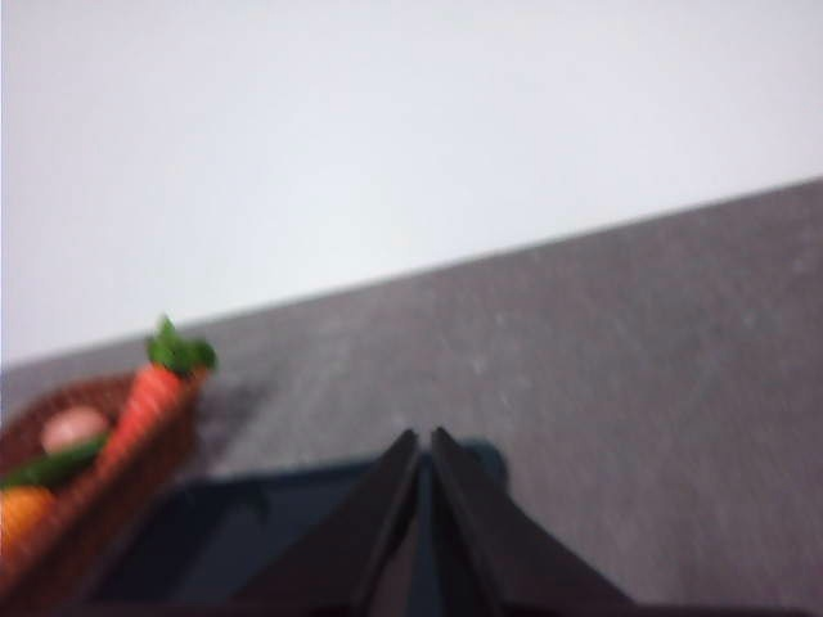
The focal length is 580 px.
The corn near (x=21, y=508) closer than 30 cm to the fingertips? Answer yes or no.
no

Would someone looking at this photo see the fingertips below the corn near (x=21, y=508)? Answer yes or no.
no

